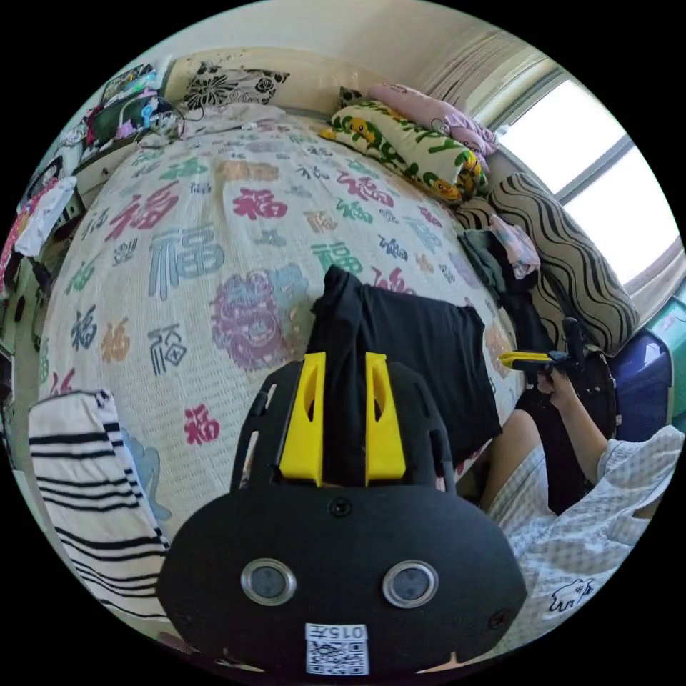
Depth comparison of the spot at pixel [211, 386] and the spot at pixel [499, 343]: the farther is the spot at pixel [499, 343].
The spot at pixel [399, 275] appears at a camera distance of 42 centimeters.
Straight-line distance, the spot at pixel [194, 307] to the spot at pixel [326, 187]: 48 centimeters.
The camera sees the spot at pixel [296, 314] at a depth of 30 centimeters.
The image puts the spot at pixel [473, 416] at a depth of 36 centimeters.
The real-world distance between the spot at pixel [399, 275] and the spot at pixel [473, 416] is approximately 35 centimeters.
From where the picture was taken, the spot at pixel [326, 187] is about 46 centimeters away.
